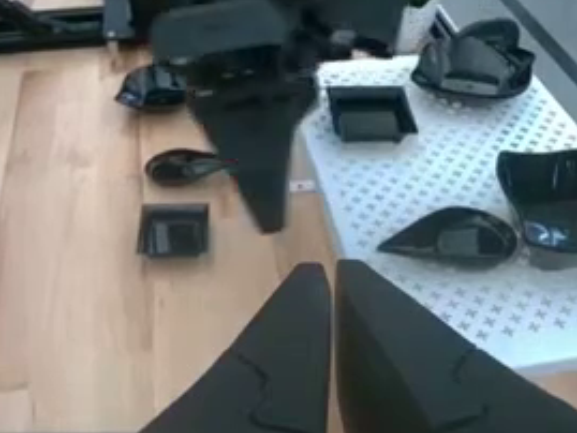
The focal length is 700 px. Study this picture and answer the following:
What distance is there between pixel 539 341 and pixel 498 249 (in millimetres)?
63

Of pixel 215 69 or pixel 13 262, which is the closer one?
pixel 215 69

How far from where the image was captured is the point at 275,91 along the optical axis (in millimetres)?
327

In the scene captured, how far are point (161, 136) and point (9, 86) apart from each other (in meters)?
0.21

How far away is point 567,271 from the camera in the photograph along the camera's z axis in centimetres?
44.0

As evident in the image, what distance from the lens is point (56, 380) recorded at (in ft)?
1.73

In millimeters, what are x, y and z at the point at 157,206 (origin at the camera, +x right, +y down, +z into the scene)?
(-123, -10, 651)

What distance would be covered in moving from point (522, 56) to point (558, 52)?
2.23 meters

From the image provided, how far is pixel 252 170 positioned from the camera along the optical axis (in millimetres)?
355

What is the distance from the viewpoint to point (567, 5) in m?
2.85

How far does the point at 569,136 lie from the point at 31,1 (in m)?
0.74

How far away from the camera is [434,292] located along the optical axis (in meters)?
0.42

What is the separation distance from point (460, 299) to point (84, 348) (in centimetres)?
29.6

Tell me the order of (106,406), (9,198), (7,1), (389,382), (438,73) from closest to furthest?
(389,382)
(106,406)
(438,73)
(9,198)
(7,1)

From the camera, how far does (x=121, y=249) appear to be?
24.55 inches

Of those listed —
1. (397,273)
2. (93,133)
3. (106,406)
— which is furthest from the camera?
(93,133)

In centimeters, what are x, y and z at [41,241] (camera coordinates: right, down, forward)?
(-22.4, 2.2, 62.7)

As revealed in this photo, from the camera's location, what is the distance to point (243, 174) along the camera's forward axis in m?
0.36

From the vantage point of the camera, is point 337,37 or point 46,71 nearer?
point 337,37

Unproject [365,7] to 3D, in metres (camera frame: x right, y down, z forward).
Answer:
(0.040, -0.108, 0.355)

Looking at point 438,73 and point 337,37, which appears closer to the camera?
point 337,37

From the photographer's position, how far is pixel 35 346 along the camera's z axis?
0.55 metres

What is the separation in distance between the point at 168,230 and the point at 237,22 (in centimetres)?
36.8
